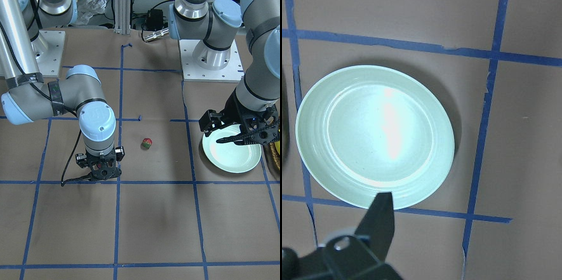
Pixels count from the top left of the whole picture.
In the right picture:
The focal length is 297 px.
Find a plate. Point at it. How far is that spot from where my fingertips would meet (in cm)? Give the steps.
Where the fingertips would meet: pixel (481, 198), depth ≈ 15.9 cm
Plate: pixel (376, 134), depth ≈ 38.5 cm
Ahead = object depth - fingertip depth = 38.5 - 15.9 = 22.6 cm
Right of the fingertips ≈ -12.0 cm
Down from the fingertips ≈ -2.8 cm
Total distance = √(ahead² + right² + down²) = √(22.6² + (-12.0)² + (-2.8)²) = 25.7 cm
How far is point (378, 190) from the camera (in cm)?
41.0
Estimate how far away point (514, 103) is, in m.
0.372
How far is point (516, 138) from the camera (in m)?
0.389
